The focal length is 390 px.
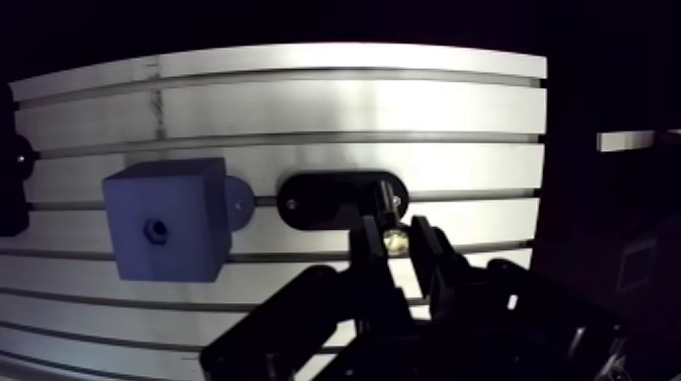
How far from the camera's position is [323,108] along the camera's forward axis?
29.3 centimetres

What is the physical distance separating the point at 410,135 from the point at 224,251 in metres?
0.173

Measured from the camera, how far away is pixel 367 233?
160 millimetres

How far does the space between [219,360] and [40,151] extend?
0.331m

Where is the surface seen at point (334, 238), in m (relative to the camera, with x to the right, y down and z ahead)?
(0.008, 0.036, 0.321)

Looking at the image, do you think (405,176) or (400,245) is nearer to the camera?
(400,245)

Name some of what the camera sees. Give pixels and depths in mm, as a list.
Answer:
- black oval holder (324, 199): 298 mm
- blue cube (162, 227): 250 mm

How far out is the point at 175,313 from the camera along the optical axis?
335 mm

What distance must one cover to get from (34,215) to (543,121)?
0.487m

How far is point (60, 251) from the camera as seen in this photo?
32.1 cm

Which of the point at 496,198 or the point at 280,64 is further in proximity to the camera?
the point at 496,198

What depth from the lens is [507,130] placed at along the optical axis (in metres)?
0.302

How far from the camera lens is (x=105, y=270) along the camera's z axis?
32.2 cm

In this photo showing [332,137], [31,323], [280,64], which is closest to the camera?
[280,64]

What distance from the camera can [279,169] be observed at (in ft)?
0.998

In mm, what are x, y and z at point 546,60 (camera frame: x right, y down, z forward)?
(195, -118, 288)

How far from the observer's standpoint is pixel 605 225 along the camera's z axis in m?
1.375

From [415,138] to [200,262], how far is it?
0.191m
